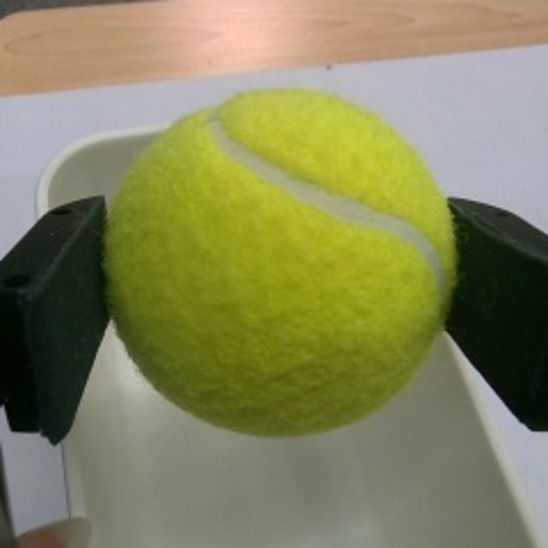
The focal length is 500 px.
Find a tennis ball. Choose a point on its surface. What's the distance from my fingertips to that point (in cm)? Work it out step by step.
Where the fingertips would meet: at (263, 252), depth ≈ 10.8 cm
Tennis ball: at (277, 256), depth ≈ 6.4 cm
Forward = object depth − fingertip depth = 6.4 − 10.8 = -4.4 cm
Right of the fingertips ≈ 0.0 cm
Down from the fingertips ≈ 0.2 cm
Straight-line distance = √(forward² + right² + down²) = √((-4.4)² + 0.0² + 0.2²) = 4.4 cm
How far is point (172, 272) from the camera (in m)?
0.07
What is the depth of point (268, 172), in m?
0.07
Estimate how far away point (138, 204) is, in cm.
7.6
